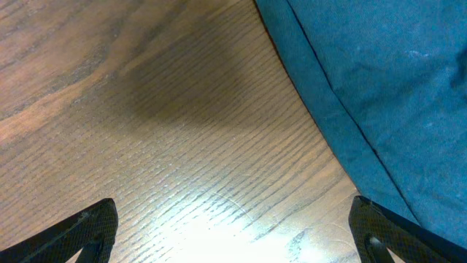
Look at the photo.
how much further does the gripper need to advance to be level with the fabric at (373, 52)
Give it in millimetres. 119 mm
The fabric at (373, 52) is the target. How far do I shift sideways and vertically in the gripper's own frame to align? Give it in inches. Right: 4.3 in / up: 2.0 in
